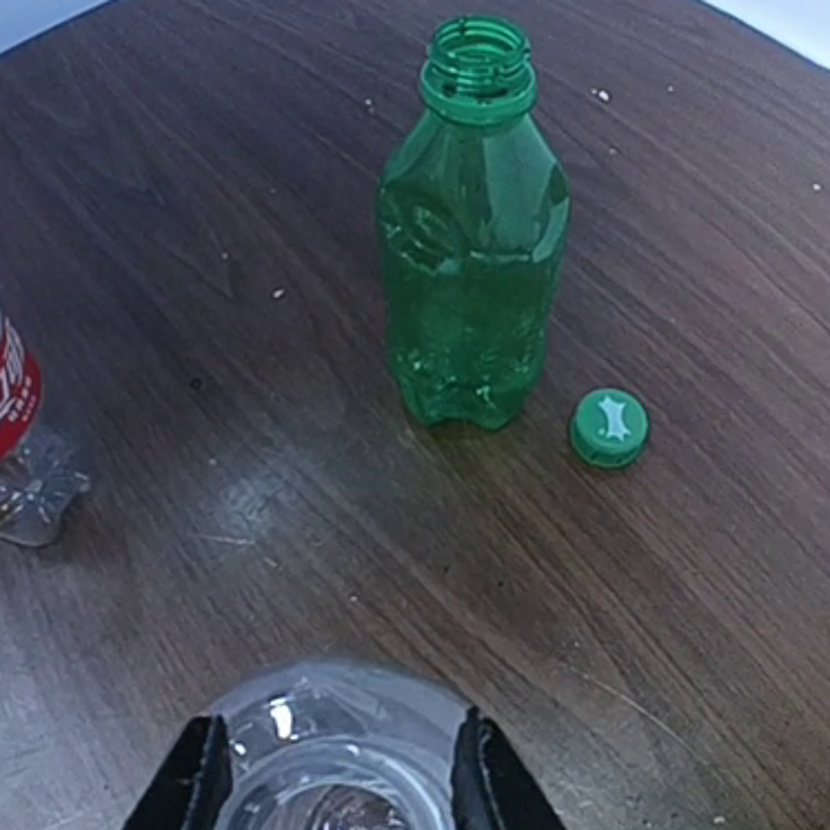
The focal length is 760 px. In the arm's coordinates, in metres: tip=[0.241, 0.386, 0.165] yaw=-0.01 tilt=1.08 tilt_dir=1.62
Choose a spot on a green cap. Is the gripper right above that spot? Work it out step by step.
Green cap: at (611, 418)
Where the gripper would land: (389, 817)
Error right in the image ≈ 0.092 m
Error up in the image ≈ 0.137 m
Image right, in the arm's axes = (cos(yaw), sin(yaw)) = (cos(-0.01), sin(-0.01)) = (1.000, -0.010)
Image up, in the arm's axes = (-sin(yaw), cos(yaw)) = (0.010, 1.000)
Move = error right * image right + error up * image up = 0.092 * (1.000, -0.010) + 0.137 * (0.010, 1.000) = (0.093, 0.136) m
New position = tip + move = (0.241, 0.386) + (0.093, 0.136) = (0.334, 0.522) m
Length of the move = sqrt(0.093^2 + 0.136^2) = 0.165 m
Lined up (within 0.02 m)? 0.165 >= 0.02, so no
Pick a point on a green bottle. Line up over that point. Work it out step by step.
Green bottle: at (473, 200)
Where the gripper would land: (389, 817)
Error right in the image ≈ 0.036 m
Error up in the image ≈ 0.143 m
Image right, in the arm's axes = (cos(yaw), sin(yaw)) = (cos(-0.01), sin(-0.01)) = (1.000, -0.010)
Image up, in the arm's axes = (-sin(yaw), cos(yaw)) = (0.010, 1.000)
Move = error right * image right + error up * image up = 0.036 * (1.000, -0.010) + 0.143 * (0.010, 1.000) = (0.037, 0.143) m
New position = tip + move = (0.241, 0.386) + (0.037, 0.143) = (0.278, 0.529) m
Length of the move = sqrt(0.037^2 + 0.143^2) = 0.148 m
Lined up already (within 0.02 m)? 0.148 >= 0.02, so no
